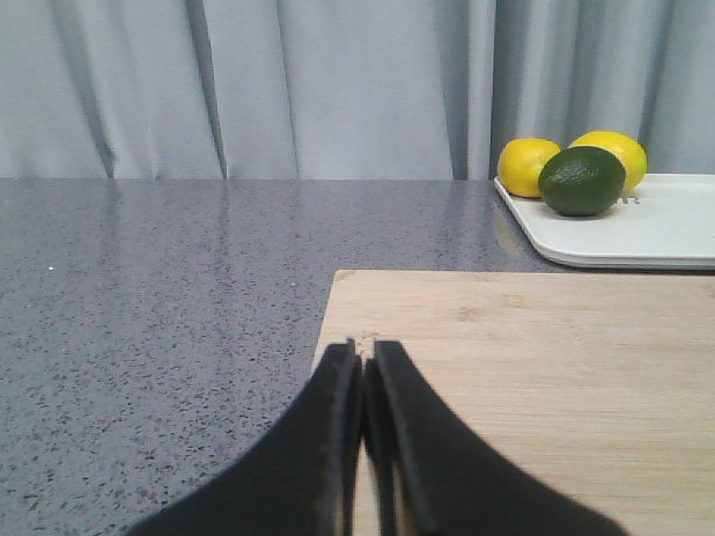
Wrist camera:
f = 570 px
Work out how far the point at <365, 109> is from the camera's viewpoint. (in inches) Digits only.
26.4
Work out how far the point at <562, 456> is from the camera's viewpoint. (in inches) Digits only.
8.8
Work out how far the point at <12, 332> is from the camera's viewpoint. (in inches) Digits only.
13.5
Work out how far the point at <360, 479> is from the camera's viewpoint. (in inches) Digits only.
8.3
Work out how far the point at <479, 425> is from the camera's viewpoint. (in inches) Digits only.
9.5
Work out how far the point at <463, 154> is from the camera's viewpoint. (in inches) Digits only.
27.7
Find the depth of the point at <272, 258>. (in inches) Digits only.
17.9
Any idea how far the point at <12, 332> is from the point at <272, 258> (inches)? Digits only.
7.2
